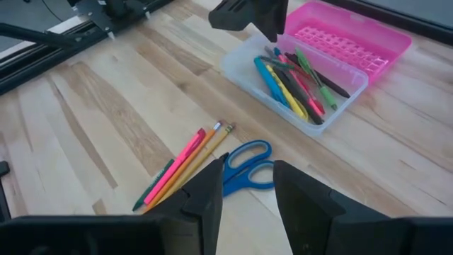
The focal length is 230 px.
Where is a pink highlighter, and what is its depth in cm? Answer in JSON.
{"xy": [195, 141], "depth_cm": 35.7}
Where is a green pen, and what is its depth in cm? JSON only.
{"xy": [302, 59], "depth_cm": 39.9}
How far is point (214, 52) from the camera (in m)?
0.480
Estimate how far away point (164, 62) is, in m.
0.483
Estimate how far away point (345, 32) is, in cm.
45.5
